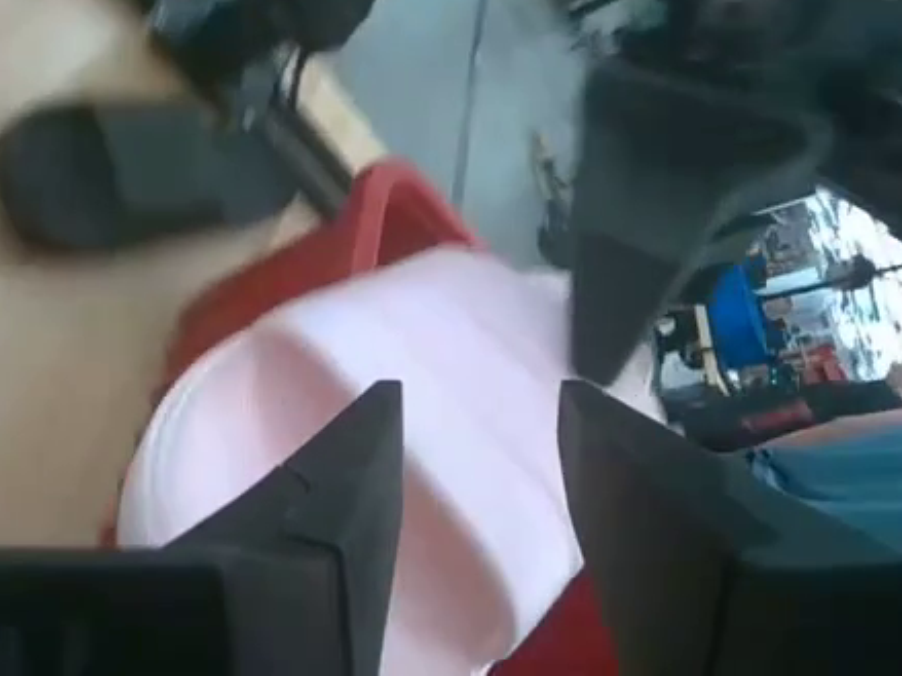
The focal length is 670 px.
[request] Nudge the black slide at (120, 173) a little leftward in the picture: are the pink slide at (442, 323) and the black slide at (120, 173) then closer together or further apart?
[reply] further apart
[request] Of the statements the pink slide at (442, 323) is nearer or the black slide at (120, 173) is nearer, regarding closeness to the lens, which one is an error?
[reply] the black slide is nearer
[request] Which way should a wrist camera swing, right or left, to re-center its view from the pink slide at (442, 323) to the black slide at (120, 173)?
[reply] left
